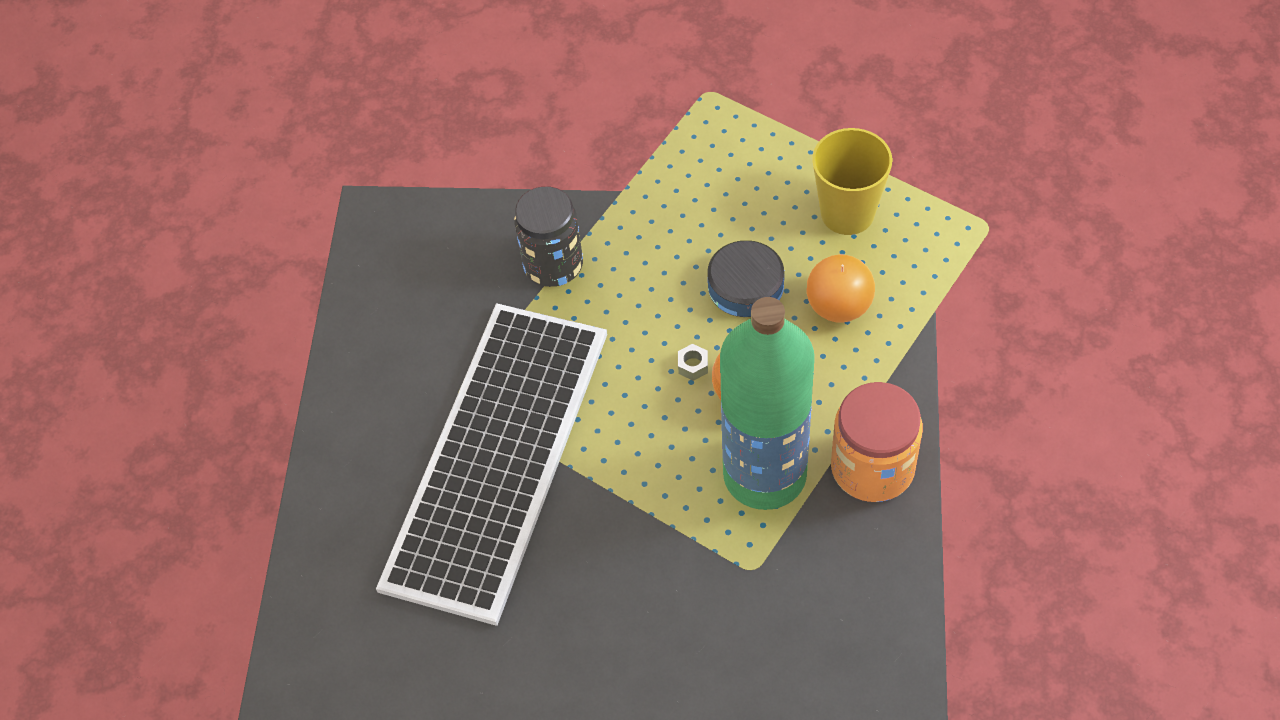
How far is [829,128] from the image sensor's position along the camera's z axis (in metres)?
3.111

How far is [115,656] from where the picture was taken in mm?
2643

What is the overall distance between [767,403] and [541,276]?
420 millimetres

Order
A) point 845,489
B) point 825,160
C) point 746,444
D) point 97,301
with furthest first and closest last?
point 97,301, point 825,160, point 845,489, point 746,444

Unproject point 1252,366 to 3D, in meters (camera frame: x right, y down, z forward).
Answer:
(1.022, 0.011, 2.801)

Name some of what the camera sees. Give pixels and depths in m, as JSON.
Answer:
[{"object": "bottle", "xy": [766, 407], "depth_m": 1.553}, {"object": "cup", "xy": [850, 169], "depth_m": 1.908}]

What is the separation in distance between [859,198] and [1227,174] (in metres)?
1.437

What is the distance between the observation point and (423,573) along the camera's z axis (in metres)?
1.705

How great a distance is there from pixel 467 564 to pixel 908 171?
1.598 meters

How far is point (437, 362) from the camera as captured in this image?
1.852 m

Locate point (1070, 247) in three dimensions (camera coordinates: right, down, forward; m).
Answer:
(0.755, -0.197, 2.944)

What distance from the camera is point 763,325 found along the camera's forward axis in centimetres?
148.7

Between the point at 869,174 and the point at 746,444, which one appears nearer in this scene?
the point at 746,444

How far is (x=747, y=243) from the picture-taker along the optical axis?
1869 millimetres

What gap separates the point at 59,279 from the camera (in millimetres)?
3029

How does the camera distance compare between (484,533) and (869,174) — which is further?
(869,174)

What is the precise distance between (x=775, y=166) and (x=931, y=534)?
1.632 feet

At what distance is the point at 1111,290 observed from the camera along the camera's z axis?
9.493 ft
